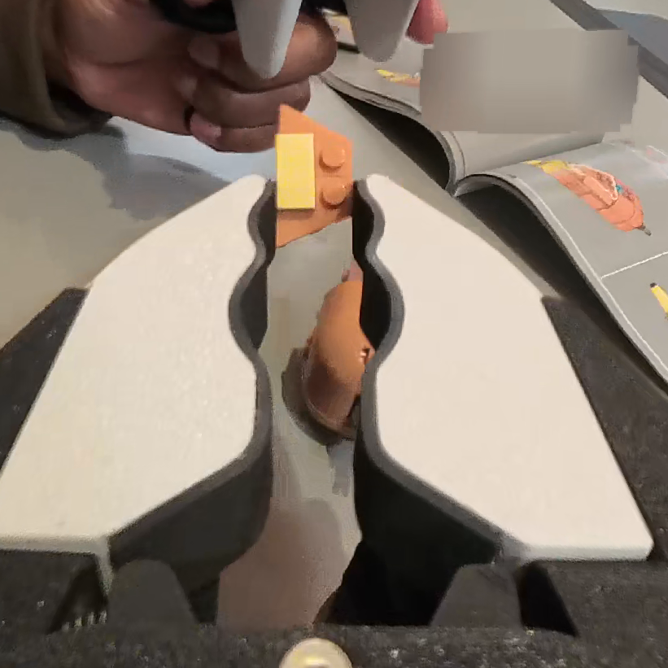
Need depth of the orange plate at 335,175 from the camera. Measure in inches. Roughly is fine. The orange plate at 335,175 sits about 5 in away.
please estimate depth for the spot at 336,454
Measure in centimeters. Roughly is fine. It's 22 cm away.
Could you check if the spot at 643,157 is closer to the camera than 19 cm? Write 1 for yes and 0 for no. 0
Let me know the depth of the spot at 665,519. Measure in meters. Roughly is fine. Its depth is about 0.07 m.
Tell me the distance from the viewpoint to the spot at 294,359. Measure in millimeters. Somewhere near 241 mm.
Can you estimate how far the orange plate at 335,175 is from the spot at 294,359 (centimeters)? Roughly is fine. I get 12 cm.
